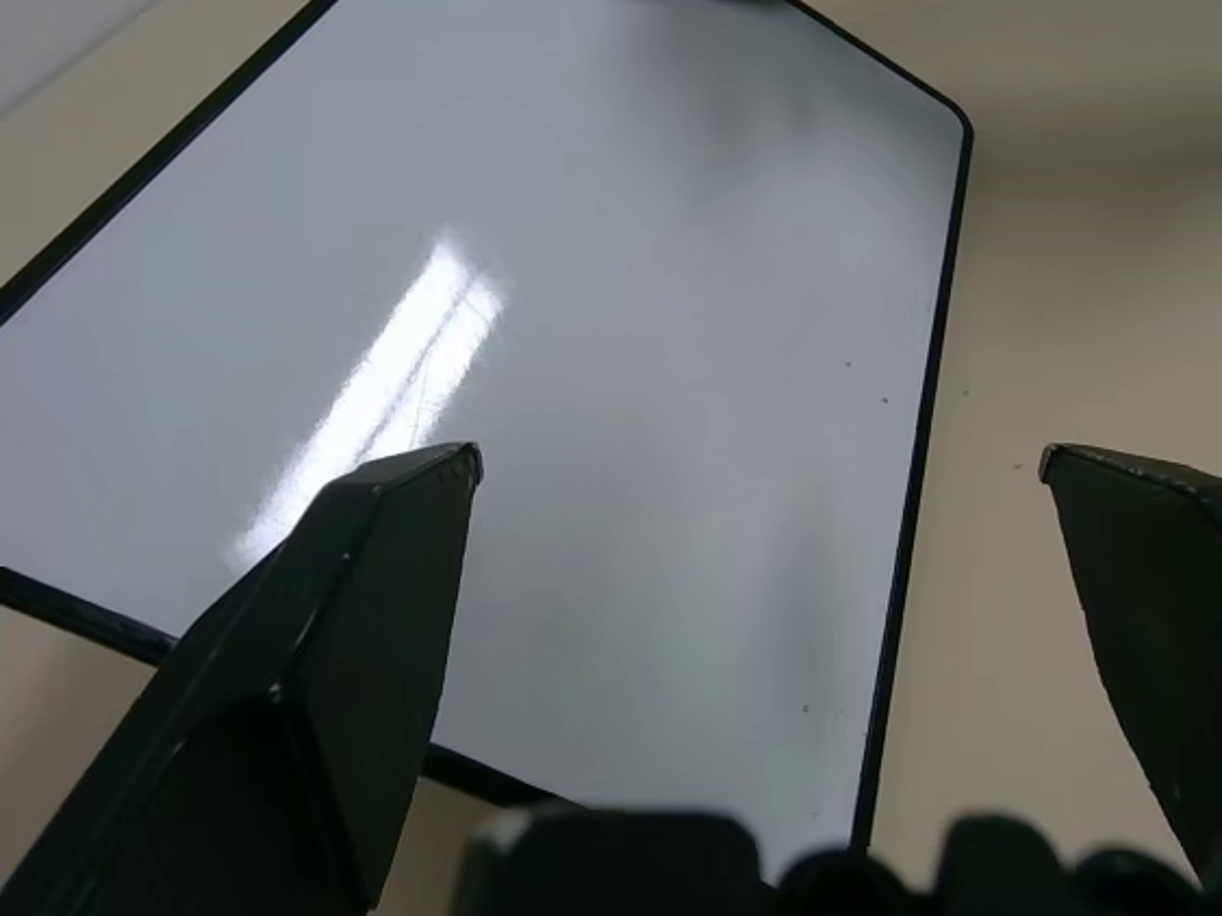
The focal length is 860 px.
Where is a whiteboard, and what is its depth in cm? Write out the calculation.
Pixel: (611, 233)
Opposite edges: (163, 167), (912, 476)
Span in the image = √((912 − 163)² + (476 − 167)²) = 810 px
Physical span ≈ 19.1 cm
Depth = focal length × physical span ÷ span in the image = 860 × 19.1 ÷ 810 = 20.3 cm
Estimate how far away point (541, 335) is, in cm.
20.0
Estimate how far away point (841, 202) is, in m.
0.28
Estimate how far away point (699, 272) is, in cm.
23.4
